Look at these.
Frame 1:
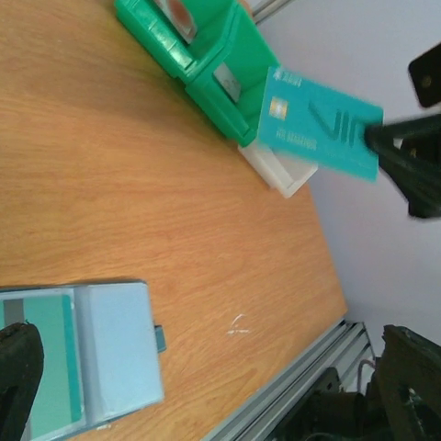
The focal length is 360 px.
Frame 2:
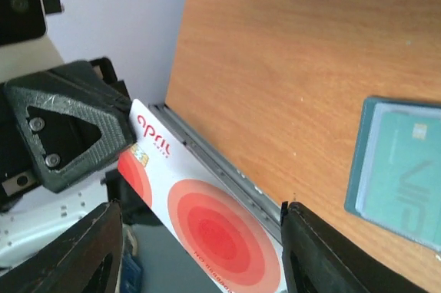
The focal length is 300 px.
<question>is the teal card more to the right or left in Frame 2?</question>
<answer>right</answer>
